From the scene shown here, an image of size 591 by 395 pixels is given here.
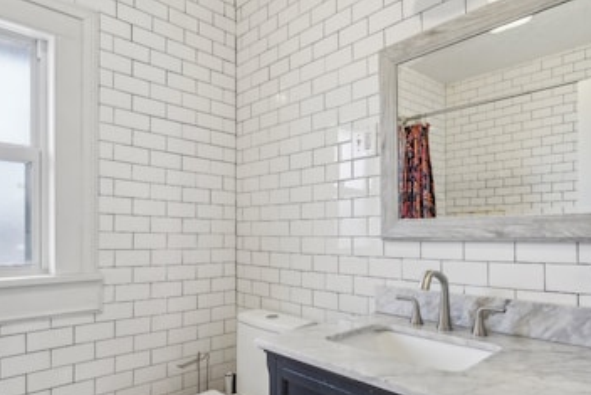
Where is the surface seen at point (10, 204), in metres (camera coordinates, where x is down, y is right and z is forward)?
(0.05, -1.21, 1.88)

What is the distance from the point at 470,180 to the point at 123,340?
1.75m

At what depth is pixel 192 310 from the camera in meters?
2.23

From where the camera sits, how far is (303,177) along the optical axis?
2.05 m

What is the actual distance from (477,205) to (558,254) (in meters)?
0.31

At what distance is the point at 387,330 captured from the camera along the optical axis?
1.43m

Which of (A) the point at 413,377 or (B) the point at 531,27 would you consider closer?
(A) the point at 413,377

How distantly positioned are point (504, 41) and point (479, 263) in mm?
752

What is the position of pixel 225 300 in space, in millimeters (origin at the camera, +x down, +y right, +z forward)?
(616, -395, 2374)

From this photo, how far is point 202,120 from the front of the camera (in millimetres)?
2377

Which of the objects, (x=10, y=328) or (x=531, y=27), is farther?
(x=10, y=328)

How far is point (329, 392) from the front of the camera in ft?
3.37

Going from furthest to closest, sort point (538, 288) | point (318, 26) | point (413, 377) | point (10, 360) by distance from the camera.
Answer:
point (318, 26)
point (10, 360)
point (538, 288)
point (413, 377)

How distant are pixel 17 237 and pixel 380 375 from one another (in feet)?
5.64

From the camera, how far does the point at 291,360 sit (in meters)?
1.16

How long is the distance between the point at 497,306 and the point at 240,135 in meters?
1.74

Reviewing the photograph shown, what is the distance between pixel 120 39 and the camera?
2.13m

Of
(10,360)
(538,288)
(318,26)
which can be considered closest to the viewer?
(538,288)

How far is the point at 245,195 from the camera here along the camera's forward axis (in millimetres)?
2422

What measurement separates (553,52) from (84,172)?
76.0 inches

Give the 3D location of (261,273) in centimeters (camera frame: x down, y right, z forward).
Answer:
(44, -18, 226)

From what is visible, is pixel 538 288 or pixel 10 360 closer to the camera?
pixel 538 288

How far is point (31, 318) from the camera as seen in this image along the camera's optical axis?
1.77m
